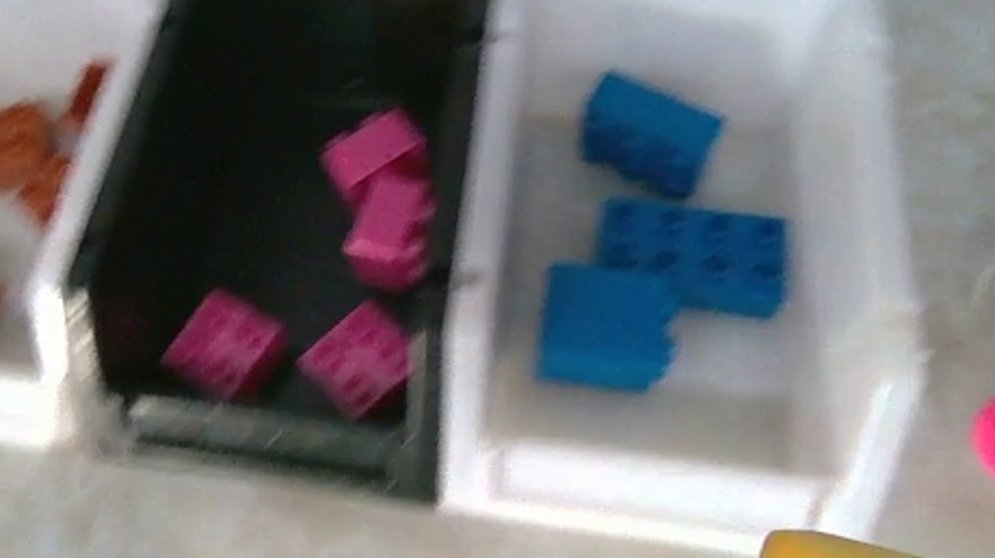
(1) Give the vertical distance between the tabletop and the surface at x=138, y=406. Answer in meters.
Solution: Its height is 0.045 metres.
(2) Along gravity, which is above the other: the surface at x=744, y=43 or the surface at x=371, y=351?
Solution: It's the surface at x=744, y=43.
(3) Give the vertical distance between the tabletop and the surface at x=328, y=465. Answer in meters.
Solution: It's 0.035 metres up.
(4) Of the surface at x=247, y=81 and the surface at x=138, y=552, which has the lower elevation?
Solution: The surface at x=138, y=552 is lower.
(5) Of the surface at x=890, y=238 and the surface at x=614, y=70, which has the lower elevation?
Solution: The surface at x=614, y=70 is lower.
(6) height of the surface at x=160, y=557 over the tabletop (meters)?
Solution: It's 0.000 metres up.
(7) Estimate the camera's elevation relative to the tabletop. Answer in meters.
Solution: The camera is at 0.301 metres.
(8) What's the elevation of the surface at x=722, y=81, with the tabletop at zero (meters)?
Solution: Its height is 0.031 metres.
